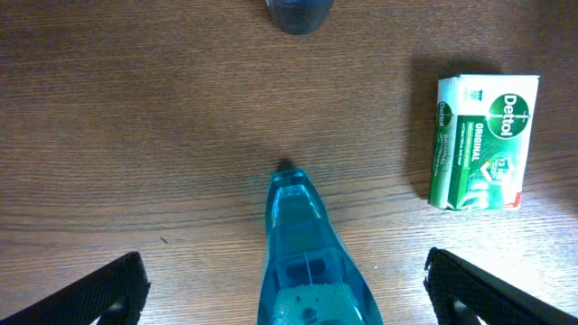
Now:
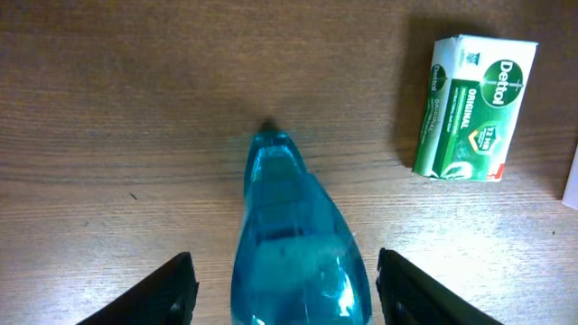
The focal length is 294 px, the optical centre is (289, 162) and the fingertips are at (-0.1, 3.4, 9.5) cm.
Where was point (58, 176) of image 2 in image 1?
[97, 225]
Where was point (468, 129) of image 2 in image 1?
[479, 161]
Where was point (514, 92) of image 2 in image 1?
[521, 123]
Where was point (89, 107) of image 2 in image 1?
[125, 162]
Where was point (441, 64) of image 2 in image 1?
[446, 101]
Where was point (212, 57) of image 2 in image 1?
[231, 109]
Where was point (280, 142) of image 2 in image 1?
[297, 181]
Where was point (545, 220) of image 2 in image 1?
[575, 245]
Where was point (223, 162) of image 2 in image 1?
[245, 204]
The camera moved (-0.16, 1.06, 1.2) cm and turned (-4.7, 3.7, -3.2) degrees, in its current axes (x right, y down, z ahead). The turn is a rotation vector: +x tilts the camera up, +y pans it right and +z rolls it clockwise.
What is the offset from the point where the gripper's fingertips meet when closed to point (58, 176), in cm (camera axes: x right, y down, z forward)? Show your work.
Match in image 1: (97, 225)
Lens distortion: small
With the camera's turn undone = (97, 225) rotated by (4.7, -3.7, 3.2) degrees = (69, 191)
Parallax in y = 191 - 176 = 15 px
Pixels from centre = 191 - 162 = 29 px
Depth = (focal length × move down - pixels from centre × move ahead) / parallax = (294 × 1.06 - 29 × 1.2) / 15 = (311.64 - 34.8) / 15 = 276.84 / 15 = 18.5 cm
Right of the camera ≈ -14.8 cm
Down from the camera ≈ 0.9 cm
From the fingertips = (right, down, depth) - fingertips = (-14.8, 0.9, 18.5) - (-0.1, 3.4, 9.5) = (-14.7, -2.5, 9.0) cm
Would the fingertips close on that exact spot? no
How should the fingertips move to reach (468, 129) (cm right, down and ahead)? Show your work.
Match in image 1: (479, 161)
Lens distortion: small
With the camera's turn undone = (479, 161) rotated by (4.7, -3.7, 3.2) degrees = (454, 147)
Parallax in y = 147 - 129 = 18 px
Pixels from centre = 147 - 162 = -15 px
Depth = (focal length × move down - pixels from centre × move ahead) / parallax = (294 × 1.06 - (-15) × 1.2) / 18 = (311.64 - (-18)) / 18 = 329.64 / 18 = 18.3 cm
Right of the camera = (x - centre x) × depth / focal length = (468 - 289) × 18.3 / 294 = 11.1 cm
Down from the camera = (y - centre y) × depth / focal length = (129 - 162) × 18.3 / 294 = -2.1 cm
From the fingertips = (right, down, depth) - fingertips = (11.1, -2.1, 18.3) - (-0.1, 3.4, 9.5) = (11.2, -5.5, 8.8) cm
Would the fingertips close on that exact spot? no
